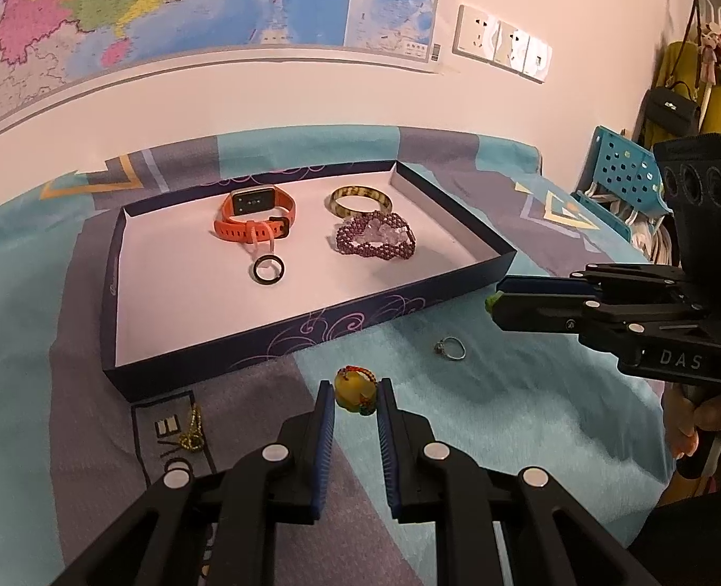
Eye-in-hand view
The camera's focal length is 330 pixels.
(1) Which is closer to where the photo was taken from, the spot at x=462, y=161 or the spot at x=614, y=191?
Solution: The spot at x=462, y=161.
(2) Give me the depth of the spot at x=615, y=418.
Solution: Approx. 17.3 cm.
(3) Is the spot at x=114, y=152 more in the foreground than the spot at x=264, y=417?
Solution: Nope.
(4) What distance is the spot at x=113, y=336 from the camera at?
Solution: Approx. 14.5 cm.
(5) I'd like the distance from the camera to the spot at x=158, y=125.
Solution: Approx. 29.3 cm.
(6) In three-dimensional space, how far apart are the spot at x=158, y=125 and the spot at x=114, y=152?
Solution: Approx. 6.4 cm.
